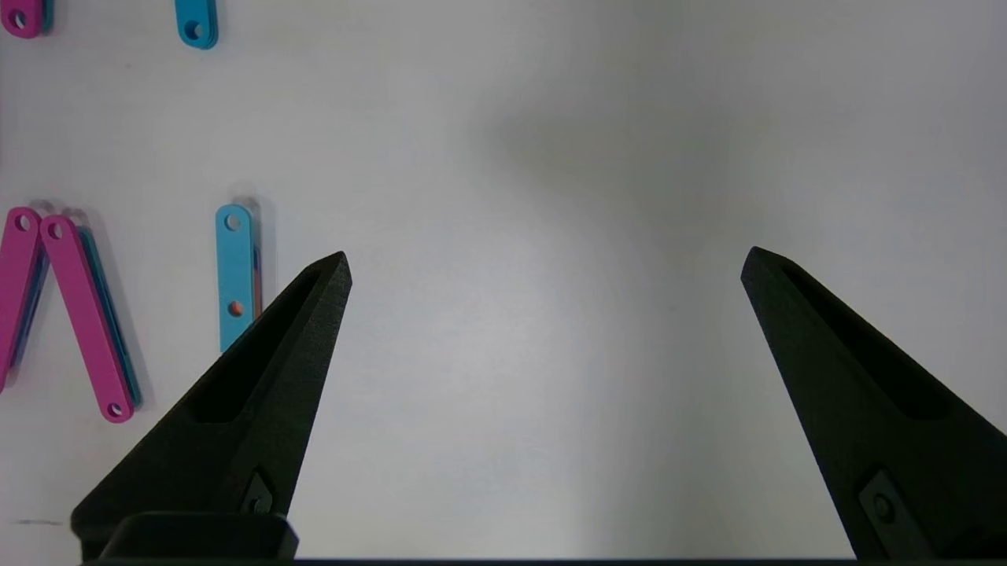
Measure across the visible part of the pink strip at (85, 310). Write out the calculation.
Physical span ≈ 13.0 cm
Endpoints: (53, 215), (123, 421)
Span in pixels = √((123 - 53)² + (421 - 215)²) = 218 px
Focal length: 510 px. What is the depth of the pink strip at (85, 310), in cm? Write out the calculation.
Distance = focal length × physical span / span in pixels = 510 × 13.0 / 218 = 30.4 cm
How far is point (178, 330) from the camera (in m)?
0.312
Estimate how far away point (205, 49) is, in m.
0.280
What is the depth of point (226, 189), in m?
0.293
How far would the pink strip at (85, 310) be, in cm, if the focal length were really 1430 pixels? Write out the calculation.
Distance = focal length × physical span / span in pixels = 1430 × 13.0 / 218 = 85.3 cm
